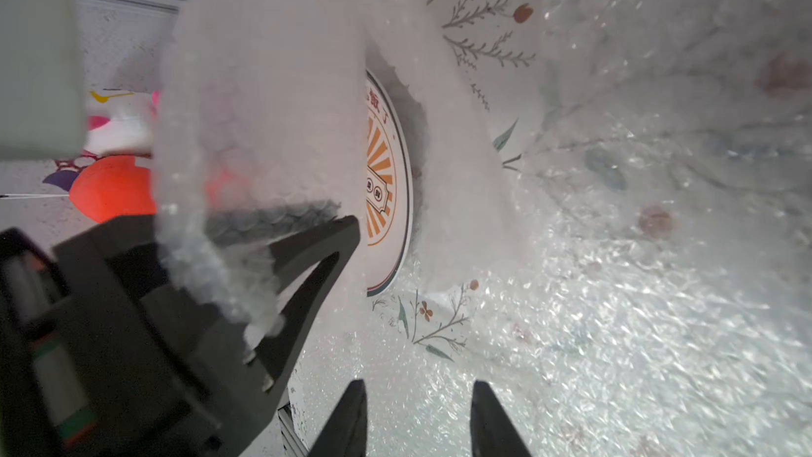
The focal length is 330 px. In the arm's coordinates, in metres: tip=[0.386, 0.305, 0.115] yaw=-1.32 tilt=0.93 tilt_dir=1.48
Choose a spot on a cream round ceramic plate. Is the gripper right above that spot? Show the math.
Cream round ceramic plate: pixel (387, 156)
Spot straight below the gripper: (582, 305)
Gap right in the picture ≈ -0.149 m
Gap up in the picture ≈ 0.060 m
Picture right, in the arm's axes = (cos(yaw), sin(yaw)) = (cos(-1.32), sin(-1.32)) = (0.248, -0.969)
Picture up, in the arm's axes = (-sin(yaw), cos(yaw)) = (0.969, 0.248)
Move = gap right × picture right + gap up × picture up = -0.149 × (0.248, -0.969) + 0.060 × (0.969, 0.248) = (0.021, 0.159) m
Goal = tip + move = (0.386, 0.305) + (0.021, 0.159) = (0.407, 0.464) m
Distance to move = √(0.021² + 0.159²) = 0.160 m
Lined up (within 0.02 m)? 0.160 ≥ 0.02, so no
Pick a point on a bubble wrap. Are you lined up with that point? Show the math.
Bubble wrap: pixel (683, 353)
Spot straight below the gripper: (582, 305)
Gap right in the picture ≈ 0.038 m
Gap up in the picture ≈ -0.005 m
Picture right, in the arm's axes = (cos(yaw), sin(yaw)) = (cos(-1.32), sin(-1.32)) = (0.248, -0.969)
Picture up, in the arm's axes = (-sin(yaw), cos(yaw)) = (0.969, 0.248)
Move = gap right × picture right + gap up × picture up = 0.038 × (0.248, -0.969) + (-0.005) × (0.969, 0.248) = (0.005, -0.038) m
Goal = tip + move = (0.386, 0.305) + (0.005, -0.038) = (0.391, 0.267) m
Distance to move = √(0.005² + (-0.038)²) = 0.038 m
Lined up (within 0.02 m)? 0.038 ≥ 0.02, so no
